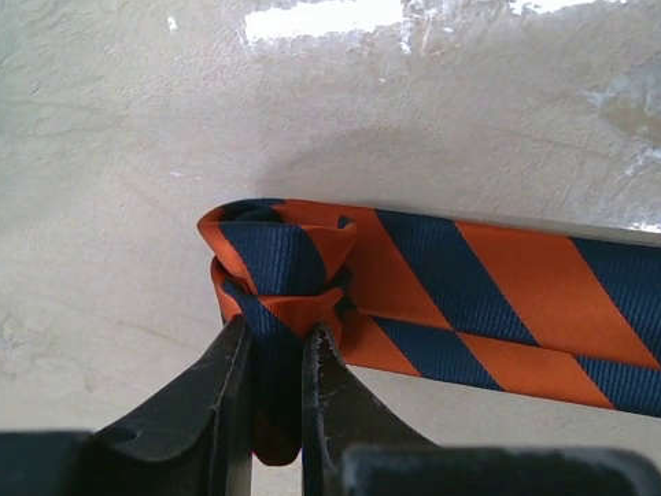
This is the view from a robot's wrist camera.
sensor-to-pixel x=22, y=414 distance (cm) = 25.9
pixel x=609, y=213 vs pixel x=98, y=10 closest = pixel x=609, y=213
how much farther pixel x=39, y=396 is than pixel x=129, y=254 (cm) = 4.5
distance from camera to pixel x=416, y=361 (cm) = 17.6
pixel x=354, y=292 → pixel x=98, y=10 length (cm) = 12.9
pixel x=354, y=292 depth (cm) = 17.2
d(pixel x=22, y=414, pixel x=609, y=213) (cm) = 27.1
